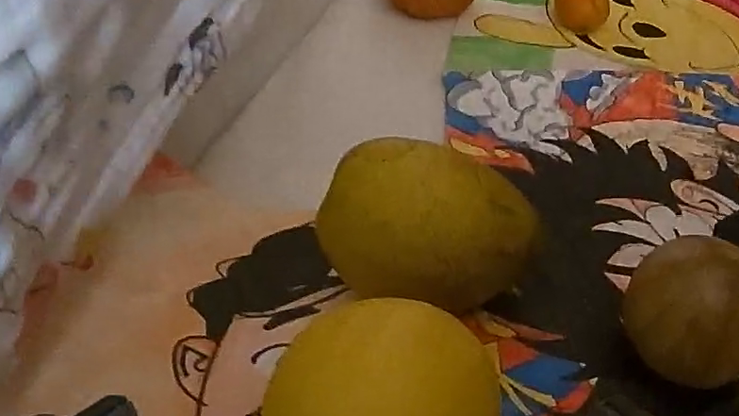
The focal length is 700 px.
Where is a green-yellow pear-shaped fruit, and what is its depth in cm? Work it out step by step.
Position in the image: (423, 225)
Opposite edges: (320, 206), (536, 244)
Span in the image = sqrt((536 - 320)^2 + (244 - 206)^2) = 219 px
Real span ≈ 6.7 cm
Depth = focal length * real span / span in the image = 700 * 6.7 / 219 = 21.4 cm
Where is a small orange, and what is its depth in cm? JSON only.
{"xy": [583, 1], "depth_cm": 42.0}
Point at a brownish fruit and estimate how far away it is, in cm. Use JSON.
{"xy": [701, 312], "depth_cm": 18.6}
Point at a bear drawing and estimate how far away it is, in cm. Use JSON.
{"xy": [687, 23], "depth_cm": 45.3}
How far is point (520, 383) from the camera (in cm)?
20.6
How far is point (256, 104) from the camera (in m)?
0.334
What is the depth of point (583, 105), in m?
0.338
